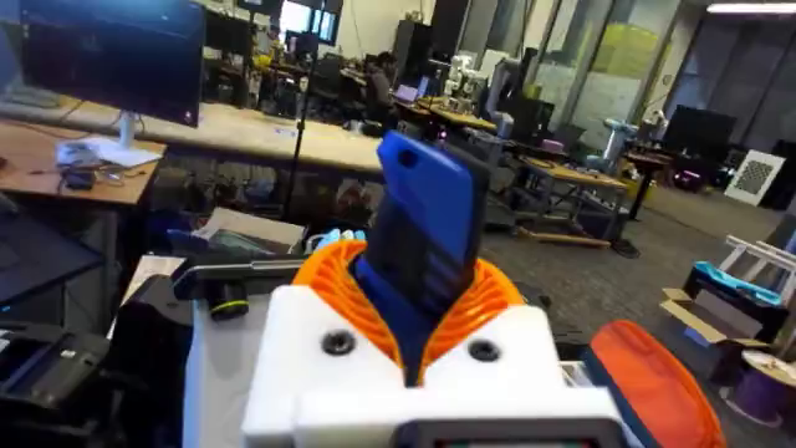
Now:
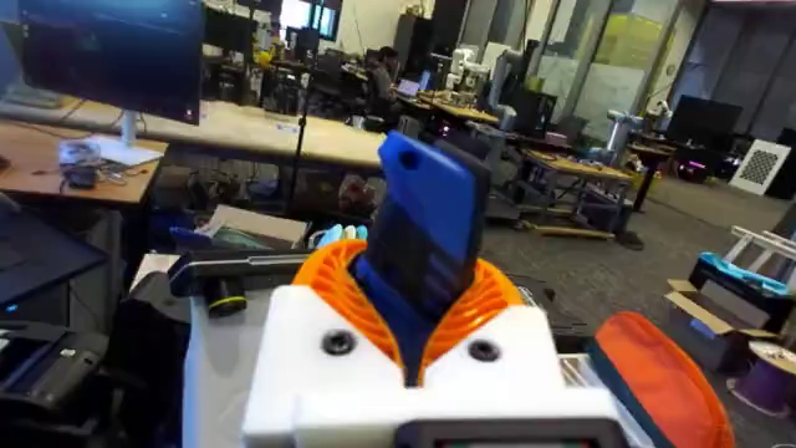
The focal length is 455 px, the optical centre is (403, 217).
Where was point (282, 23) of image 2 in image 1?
[282, 26]
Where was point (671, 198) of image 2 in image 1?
[666, 207]
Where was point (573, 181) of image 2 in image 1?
[570, 188]
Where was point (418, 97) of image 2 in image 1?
[416, 103]
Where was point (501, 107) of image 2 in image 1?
[499, 114]
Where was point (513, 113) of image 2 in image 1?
[510, 120]
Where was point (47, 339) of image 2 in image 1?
[49, 340]
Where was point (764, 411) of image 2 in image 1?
[757, 420]
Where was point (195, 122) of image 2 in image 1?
[194, 124]
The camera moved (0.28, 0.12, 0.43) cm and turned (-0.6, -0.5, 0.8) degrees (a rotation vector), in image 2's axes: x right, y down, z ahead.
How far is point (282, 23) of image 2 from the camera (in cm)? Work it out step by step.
Match in image 1: (282, 26)
Lens distortion: small
With the camera's turn undone = (282, 26) rotated by (0.6, 0.5, -0.8) degrees = (283, 23)
Parallax in x = 283 − 282 = 1 px, too small to triangulate
Estimated depth ≈ 472.5 cm
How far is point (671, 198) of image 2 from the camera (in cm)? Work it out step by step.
Match in image 1: (666, 207)
Lens distortion: small
With the camera's turn undone = (666, 207) rotated by (0.6, 0.5, -0.8) degrees = (671, 198)
Parallax in x = 671 − 671 = 0 px, too small to triangulate
Estimated depth ≈ 616.1 cm
